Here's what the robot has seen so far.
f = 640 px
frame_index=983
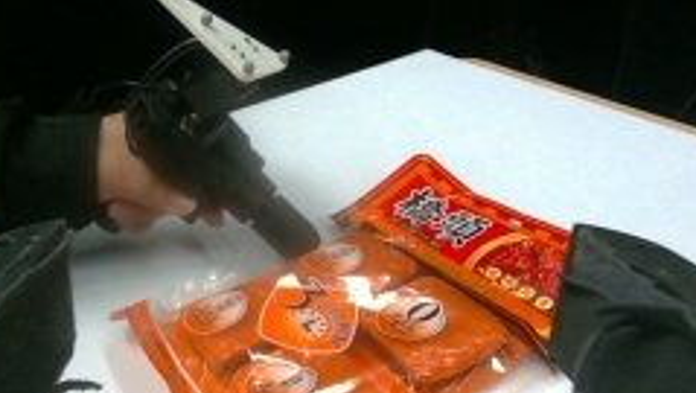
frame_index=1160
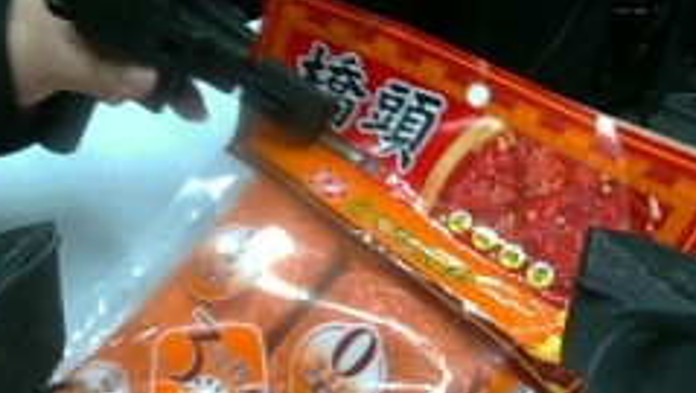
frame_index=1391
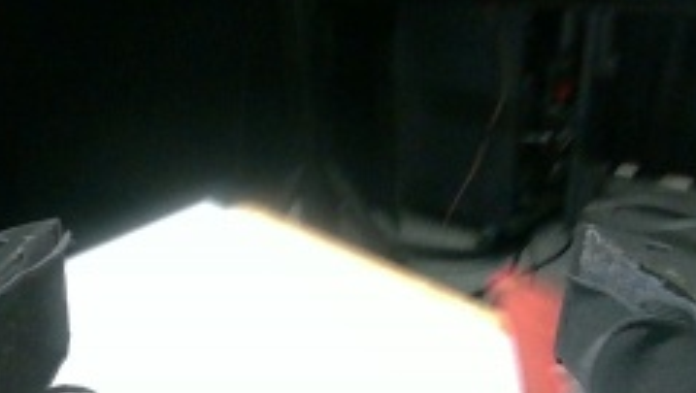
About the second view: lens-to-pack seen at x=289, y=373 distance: 0.237 meters
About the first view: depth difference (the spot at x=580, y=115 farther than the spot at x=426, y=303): 0.230 meters
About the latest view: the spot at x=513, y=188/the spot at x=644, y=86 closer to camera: the spot at x=513, y=188
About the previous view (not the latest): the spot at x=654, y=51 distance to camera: 1.798 meters
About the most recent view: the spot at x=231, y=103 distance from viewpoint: 1.632 meters
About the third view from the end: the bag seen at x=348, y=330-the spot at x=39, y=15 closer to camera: the bag seen at x=348, y=330
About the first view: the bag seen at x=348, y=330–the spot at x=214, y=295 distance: 0.083 meters
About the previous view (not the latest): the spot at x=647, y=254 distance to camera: 0.090 meters
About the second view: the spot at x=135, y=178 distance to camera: 0.439 meters
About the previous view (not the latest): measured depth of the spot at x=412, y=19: 1.707 meters
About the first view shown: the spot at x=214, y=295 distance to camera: 0.360 meters
